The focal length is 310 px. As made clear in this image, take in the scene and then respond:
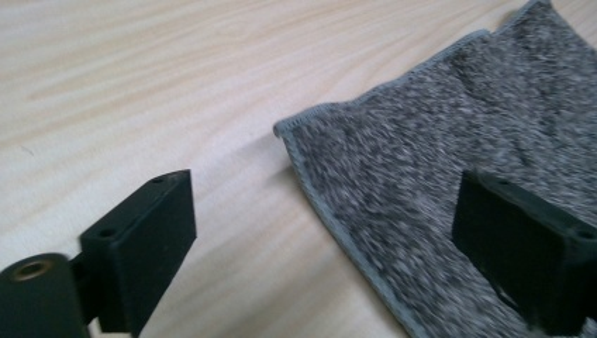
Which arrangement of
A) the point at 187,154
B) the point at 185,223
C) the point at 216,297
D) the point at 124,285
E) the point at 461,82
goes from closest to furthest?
the point at 124,285 → the point at 185,223 → the point at 216,297 → the point at 187,154 → the point at 461,82

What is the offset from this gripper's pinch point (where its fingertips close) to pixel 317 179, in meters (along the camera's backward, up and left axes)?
(-0.026, 0.003, 0.001)

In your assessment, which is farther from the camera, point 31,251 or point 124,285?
point 31,251

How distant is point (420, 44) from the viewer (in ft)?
0.663

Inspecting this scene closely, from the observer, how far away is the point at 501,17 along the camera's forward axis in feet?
0.774

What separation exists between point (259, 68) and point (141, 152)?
0.075m

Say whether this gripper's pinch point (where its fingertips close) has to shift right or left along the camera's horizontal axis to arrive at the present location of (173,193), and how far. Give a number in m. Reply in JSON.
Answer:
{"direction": "left", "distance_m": 0.043}

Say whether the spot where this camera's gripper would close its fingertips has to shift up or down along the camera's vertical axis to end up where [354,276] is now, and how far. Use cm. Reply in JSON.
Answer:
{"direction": "down", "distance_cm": 3.7}

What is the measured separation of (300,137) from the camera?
14.4cm

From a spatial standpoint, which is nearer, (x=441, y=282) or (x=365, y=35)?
(x=441, y=282)

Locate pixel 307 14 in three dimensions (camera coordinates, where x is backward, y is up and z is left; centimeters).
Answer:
(-19.3, 9.8, -0.6)

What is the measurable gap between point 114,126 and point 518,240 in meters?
0.152

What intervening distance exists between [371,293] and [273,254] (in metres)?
0.043

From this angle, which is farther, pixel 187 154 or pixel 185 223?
pixel 187 154

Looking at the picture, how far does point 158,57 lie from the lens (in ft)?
0.514

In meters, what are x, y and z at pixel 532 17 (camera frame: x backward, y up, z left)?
(-0.226, 0.113, -0.174)

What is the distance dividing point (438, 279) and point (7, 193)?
17.6cm

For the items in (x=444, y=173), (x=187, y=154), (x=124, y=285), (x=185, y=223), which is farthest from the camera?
(x=444, y=173)

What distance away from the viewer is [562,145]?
17.8 cm

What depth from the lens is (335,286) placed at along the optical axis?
123 mm

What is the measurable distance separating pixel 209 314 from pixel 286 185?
0.197ft

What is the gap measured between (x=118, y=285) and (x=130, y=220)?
13 mm

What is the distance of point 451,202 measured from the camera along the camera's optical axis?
0.150 m

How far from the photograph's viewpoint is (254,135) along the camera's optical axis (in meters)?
0.147

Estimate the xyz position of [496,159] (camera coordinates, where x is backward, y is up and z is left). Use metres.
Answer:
(-0.165, 0.005, -0.107)

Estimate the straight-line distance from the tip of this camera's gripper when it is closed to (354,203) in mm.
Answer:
31

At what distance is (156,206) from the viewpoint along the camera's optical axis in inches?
2.88
